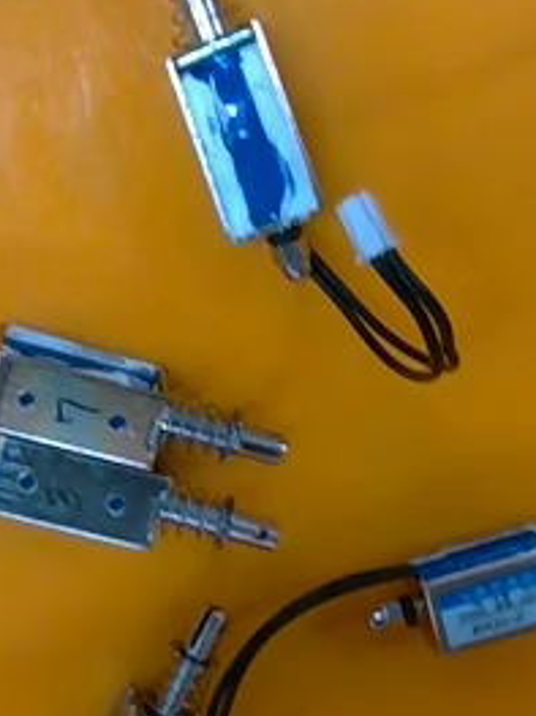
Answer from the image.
How far does the surface at x=526, y=594 lie from the point of view of this shot? Answer: Roughly 0.188 m from the viewpoint.
How far is the surface at x=44, y=50 from me, looking through this camera? Answer: Roughly 0.172 m from the viewpoint.
Is distance camera to the surface at x=265, y=292 smaller than 0.41 m? Answer: Yes
How far is the surface at x=36, y=377 from where the picture was taken? Answer: That's 0.166 m.
Depth estimate for the surface at x=303, y=608, please. Answer: Approximately 0.189 m.
Work out how far the surface at x=112, y=483 is from the camera's viewpoint. Answer: It's about 0.172 m away.
Estimate depth: the surface at x=292, y=268. Answer: The depth is 0.175 m.
